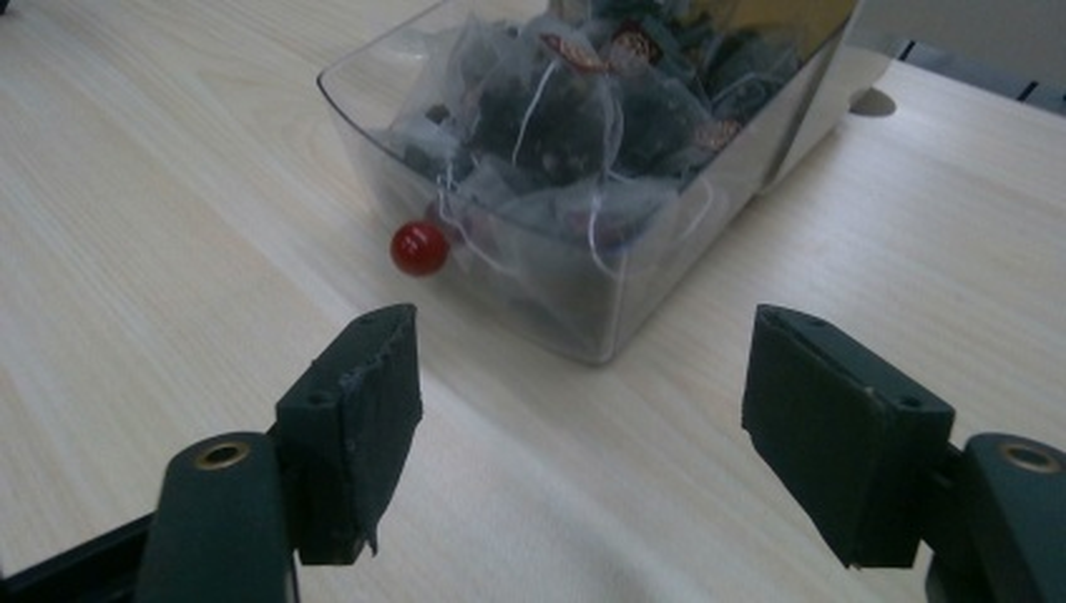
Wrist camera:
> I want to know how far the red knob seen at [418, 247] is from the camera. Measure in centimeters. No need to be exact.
I'd estimate 16 centimeters.
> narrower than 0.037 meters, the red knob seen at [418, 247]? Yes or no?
Yes.
